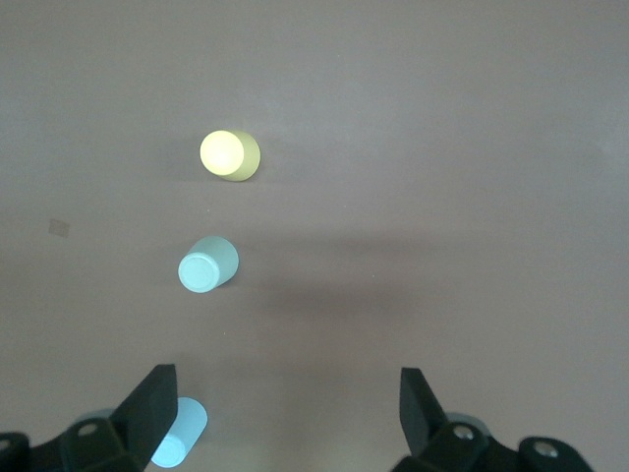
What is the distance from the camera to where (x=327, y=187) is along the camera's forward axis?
574mm

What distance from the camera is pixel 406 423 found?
0.137 metres

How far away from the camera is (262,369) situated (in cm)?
62.4

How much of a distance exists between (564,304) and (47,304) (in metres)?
0.830

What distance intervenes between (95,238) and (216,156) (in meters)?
0.260

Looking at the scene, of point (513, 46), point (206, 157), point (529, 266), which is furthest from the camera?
point (529, 266)

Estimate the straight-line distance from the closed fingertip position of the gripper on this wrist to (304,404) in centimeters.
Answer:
51.9

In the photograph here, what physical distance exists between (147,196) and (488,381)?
0.622 metres

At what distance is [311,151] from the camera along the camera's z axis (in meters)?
0.566

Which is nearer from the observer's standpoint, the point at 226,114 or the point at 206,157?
the point at 206,157

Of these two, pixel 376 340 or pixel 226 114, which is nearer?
pixel 226 114

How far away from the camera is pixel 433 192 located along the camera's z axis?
0.575 metres

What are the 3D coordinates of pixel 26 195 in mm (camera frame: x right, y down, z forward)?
(-445, -65, 576)

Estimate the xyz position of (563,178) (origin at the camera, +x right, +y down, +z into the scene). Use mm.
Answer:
(374, -90, 571)

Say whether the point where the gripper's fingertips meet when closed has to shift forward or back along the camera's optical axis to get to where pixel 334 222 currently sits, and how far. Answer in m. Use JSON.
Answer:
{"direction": "forward", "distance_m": 0.419}

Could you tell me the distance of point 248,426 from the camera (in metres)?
0.641

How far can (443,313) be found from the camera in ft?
1.990

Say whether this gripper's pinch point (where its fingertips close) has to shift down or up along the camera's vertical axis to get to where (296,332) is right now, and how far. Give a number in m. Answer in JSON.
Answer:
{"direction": "down", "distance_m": 0.094}

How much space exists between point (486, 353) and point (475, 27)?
498mm

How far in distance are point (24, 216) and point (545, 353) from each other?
858 millimetres

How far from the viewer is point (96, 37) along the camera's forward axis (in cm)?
53.8

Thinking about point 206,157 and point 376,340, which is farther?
point 376,340

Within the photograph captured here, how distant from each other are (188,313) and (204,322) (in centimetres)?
3.0

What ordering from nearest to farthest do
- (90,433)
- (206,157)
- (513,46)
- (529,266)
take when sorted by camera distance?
(90,433) → (206,157) → (513,46) → (529,266)

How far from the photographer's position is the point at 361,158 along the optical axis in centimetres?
56.7

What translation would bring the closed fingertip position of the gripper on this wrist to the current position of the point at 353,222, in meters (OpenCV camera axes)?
(0.066, -0.082, 0.419)

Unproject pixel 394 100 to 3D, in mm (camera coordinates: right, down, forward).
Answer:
(113, -199, 553)
